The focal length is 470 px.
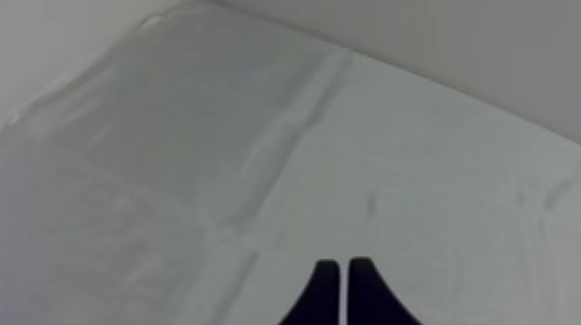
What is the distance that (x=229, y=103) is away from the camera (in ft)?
1.565

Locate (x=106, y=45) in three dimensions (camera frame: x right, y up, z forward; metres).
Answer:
(-0.221, 0.138, 0.515)

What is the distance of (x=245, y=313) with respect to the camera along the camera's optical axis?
11.91 inches

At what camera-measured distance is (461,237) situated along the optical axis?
0.387 m

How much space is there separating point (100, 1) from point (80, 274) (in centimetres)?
31.9

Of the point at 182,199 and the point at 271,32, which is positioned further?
the point at 271,32

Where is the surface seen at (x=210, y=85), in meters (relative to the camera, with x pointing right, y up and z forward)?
(-0.087, 0.083, 0.497)

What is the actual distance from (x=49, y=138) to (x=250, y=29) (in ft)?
1.017

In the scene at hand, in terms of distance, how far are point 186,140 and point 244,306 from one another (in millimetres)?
180

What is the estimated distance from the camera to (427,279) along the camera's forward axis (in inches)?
13.67

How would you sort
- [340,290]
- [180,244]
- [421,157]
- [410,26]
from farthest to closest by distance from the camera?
[410,26], [421,157], [180,244], [340,290]

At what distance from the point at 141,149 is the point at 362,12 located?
1.113 ft

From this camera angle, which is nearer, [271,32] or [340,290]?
[340,290]

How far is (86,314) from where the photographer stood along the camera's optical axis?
283 mm

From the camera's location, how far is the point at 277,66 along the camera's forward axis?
1.794 feet

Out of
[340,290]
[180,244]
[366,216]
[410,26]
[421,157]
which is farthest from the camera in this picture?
[410,26]

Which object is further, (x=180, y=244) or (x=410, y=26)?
(x=410, y=26)

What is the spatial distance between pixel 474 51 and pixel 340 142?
0.242 meters

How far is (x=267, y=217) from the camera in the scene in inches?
14.59

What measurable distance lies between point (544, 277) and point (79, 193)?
1.325ft

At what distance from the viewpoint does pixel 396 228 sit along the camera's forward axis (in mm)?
383

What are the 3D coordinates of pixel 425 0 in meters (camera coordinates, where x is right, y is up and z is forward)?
(0.165, 0.203, 0.545)

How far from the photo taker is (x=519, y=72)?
0.545 m
